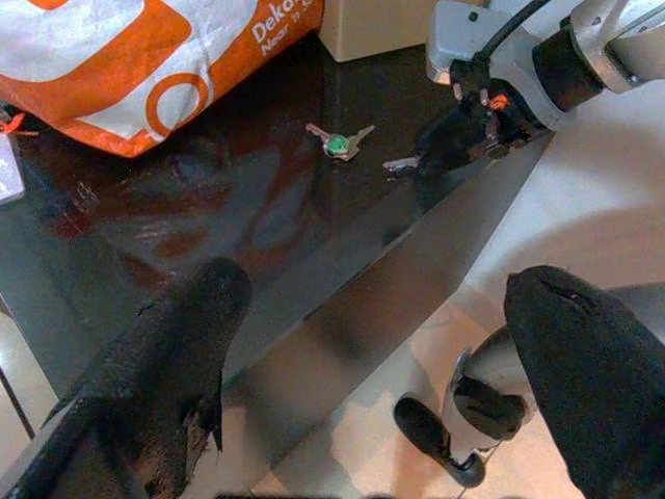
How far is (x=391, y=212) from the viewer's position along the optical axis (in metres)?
0.350

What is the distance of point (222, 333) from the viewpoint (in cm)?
8.7

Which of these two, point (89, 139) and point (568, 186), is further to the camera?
point (568, 186)

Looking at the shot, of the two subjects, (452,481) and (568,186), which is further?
(452,481)

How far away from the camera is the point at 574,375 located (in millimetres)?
76

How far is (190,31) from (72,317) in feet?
0.767

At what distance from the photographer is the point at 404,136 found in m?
0.392

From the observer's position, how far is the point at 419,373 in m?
0.865

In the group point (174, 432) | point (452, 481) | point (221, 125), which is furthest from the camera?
point (452, 481)

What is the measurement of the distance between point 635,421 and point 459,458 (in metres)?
0.738

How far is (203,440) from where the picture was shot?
0.079 m

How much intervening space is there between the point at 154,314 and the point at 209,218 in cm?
28.7

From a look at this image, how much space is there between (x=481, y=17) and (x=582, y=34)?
0.188 ft

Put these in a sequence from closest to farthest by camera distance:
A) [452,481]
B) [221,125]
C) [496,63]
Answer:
[496,63]
[221,125]
[452,481]

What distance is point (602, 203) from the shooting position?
22.29 inches

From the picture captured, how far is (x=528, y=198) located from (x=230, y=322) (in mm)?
657

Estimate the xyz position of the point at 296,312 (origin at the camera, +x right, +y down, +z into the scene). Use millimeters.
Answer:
(-29, 45, 306)

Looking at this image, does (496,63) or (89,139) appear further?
(89,139)

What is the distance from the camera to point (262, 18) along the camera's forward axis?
1.208ft

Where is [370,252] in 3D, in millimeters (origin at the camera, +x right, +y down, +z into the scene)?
(26, 1, 333)

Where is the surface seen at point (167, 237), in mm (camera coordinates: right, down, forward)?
(-137, -11, 340)

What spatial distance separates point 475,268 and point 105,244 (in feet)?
2.434

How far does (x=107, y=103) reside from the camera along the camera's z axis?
323mm
